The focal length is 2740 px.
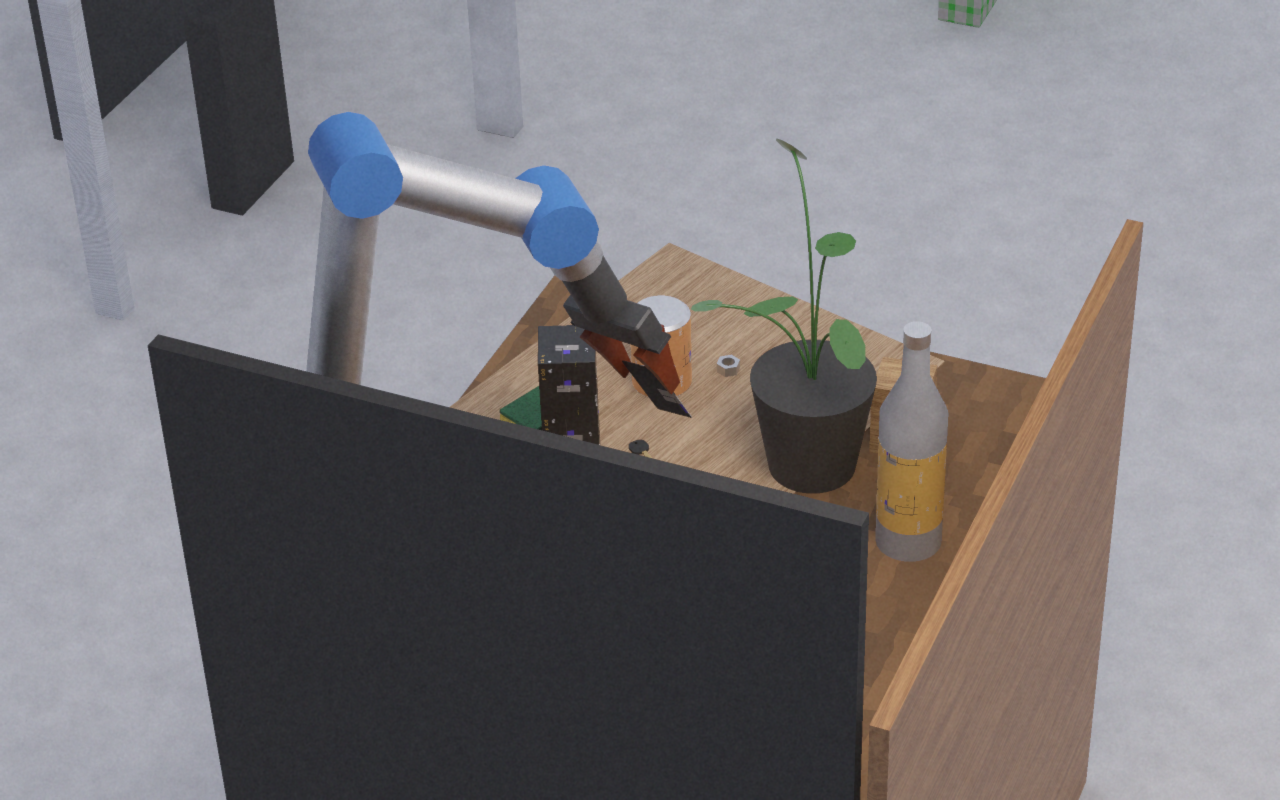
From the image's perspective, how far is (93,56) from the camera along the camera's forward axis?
16.812ft

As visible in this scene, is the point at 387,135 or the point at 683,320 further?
the point at 387,135

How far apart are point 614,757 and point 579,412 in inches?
21.25

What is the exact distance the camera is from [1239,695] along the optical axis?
3.908m

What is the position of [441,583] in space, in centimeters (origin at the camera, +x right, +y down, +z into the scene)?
(-19.5, 18.1, 269.9)

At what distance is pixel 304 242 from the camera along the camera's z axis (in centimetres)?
486.8

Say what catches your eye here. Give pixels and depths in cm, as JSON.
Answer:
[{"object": "box", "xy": [568, 383], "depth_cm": 313.6}, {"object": "key", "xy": [639, 447], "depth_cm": 329.2}]

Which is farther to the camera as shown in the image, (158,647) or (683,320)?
(158,647)

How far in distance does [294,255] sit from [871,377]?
6.207 feet

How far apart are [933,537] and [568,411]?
0.442m

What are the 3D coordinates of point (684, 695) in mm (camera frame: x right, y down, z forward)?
(43, 286, 2652)

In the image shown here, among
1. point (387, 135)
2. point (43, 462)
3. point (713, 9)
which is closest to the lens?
point (43, 462)

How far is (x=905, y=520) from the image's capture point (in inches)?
121.58

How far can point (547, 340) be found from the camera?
3151mm

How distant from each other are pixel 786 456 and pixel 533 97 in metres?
2.173

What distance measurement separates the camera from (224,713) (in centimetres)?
296.7

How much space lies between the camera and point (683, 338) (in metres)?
3.322

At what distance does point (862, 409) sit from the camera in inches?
124.00
